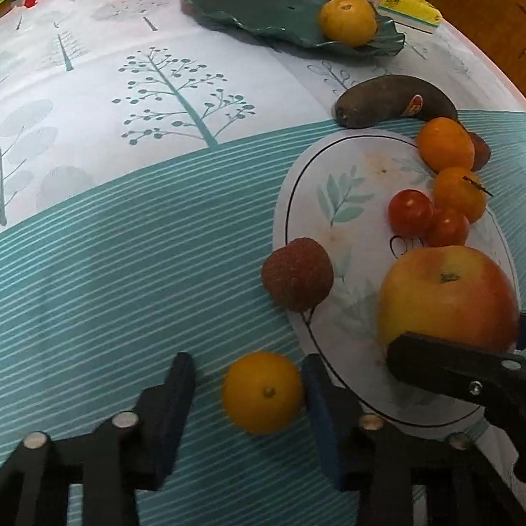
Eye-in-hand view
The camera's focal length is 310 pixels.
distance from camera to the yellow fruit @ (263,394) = 9.5 cm.
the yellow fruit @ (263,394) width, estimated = 2.7 cm.
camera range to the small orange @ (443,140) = 16.4 cm.
